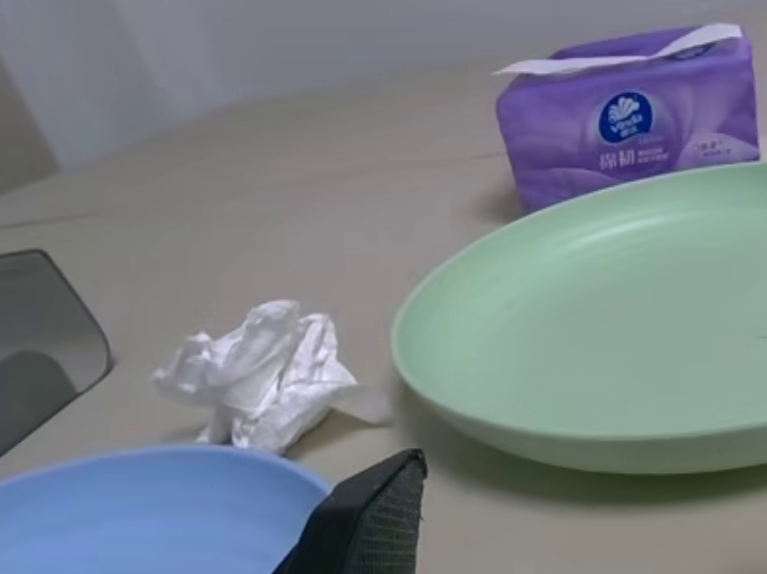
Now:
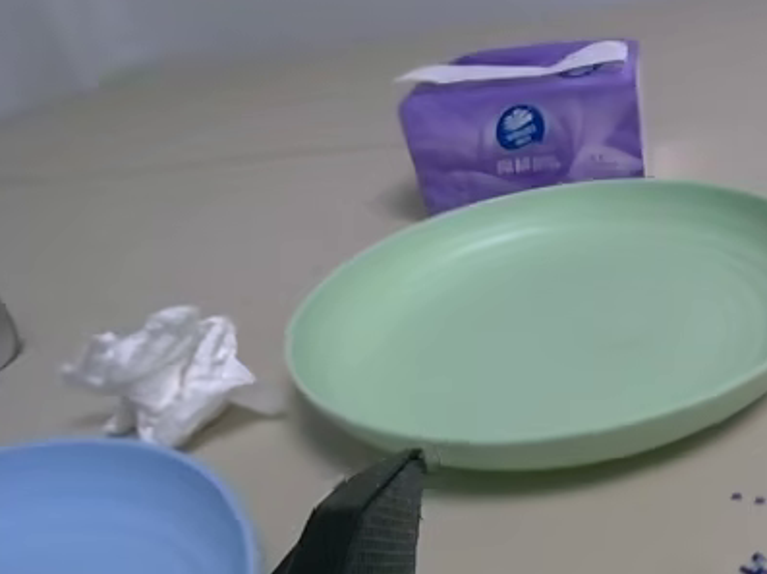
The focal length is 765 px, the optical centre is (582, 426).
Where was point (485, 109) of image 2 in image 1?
[589, 99]
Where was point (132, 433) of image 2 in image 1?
[226, 443]
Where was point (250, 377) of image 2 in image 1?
[351, 380]
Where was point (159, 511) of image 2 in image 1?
[258, 525]
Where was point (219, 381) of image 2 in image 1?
[319, 385]
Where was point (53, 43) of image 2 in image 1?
[145, 86]
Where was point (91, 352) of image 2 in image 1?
[185, 355]
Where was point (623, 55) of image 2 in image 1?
[736, 33]
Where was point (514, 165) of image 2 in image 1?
[618, 159]
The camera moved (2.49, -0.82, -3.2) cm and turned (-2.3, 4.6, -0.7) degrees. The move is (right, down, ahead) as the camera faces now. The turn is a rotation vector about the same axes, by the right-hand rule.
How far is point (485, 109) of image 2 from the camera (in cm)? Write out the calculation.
In image 1: (589, 99)
Lens distortion: small
Without the rotation = (589, 99) rotated by (2.3, -4.6, 0.7) degrees = (531, 61)
Parallax in y = 61 − 109 = -48 px
Pixels from centre = 61 − 426 = -365 px
Depth = (focal length × move down − pixels from centre × move ahead) ÷ parallax = (765 × (-0.82) − (-365) × (-3.2)) ÷ (-48) = (-627.3 − 1168) ÷ (-48) = -1795.3 ÷ (-48) = 37.4 cm
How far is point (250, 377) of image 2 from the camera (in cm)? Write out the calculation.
In image 1: (351, 380)
Lens distortion: small
Without the rotation = (351, 380) rotated by (2.3, -4.6, 0.7) degrees = (282, 344)
Parallax in y = 344 − 377 = -33 px
Pixels from centre = 344 − 426 = -82 px
Depth = (focal length × move down − pixels from centre × move ahead) ÷ parallax = (765 × (-0.82) − (-82) × (-3.2)) ÷ (-33) = (-627.3 − 262.4) ÷ (-33) = -889.7 ÷ (-33) = 27.0 cm
